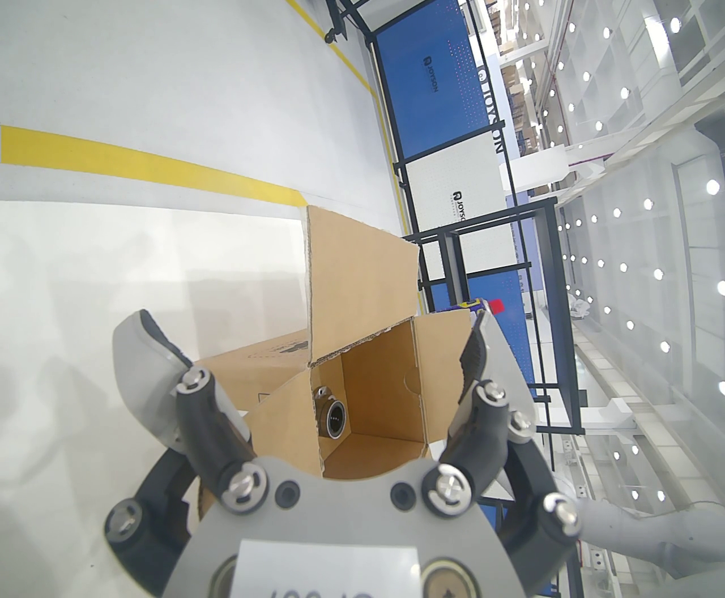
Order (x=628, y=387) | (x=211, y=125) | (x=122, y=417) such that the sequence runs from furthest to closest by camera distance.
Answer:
(x=628, y=387) → (x=211, y=125) → (x=122, y=417)

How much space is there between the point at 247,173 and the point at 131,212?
1114 millimetres

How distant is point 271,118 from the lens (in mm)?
1406

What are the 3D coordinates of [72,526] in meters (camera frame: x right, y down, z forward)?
(-0.214, 0.174, 0.184)

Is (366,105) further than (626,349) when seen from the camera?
No

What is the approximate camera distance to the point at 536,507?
0.211ft

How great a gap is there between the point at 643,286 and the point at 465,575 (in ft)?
18.11

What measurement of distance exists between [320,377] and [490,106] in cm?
322.3

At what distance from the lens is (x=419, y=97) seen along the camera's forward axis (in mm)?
2835

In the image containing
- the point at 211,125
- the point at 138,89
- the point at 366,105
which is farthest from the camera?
the point at 366,105

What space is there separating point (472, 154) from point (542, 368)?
89.49 inches

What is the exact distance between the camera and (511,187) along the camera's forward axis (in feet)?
8.46

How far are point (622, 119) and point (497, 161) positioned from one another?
249.8cm

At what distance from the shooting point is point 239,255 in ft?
1.20

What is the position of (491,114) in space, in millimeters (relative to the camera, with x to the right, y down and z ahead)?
(1409, -1836, 2521)

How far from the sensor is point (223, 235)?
1.136 ft

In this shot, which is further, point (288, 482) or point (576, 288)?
point (576, 288)

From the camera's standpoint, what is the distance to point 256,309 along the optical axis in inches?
14.97

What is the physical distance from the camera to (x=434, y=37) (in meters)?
2.67

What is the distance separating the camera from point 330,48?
7.087 feet

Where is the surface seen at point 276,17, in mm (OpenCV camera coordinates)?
(-438, -1795, 1578)

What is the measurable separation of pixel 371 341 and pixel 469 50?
11.462 ft

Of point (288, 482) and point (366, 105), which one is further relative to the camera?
point (366, 105)
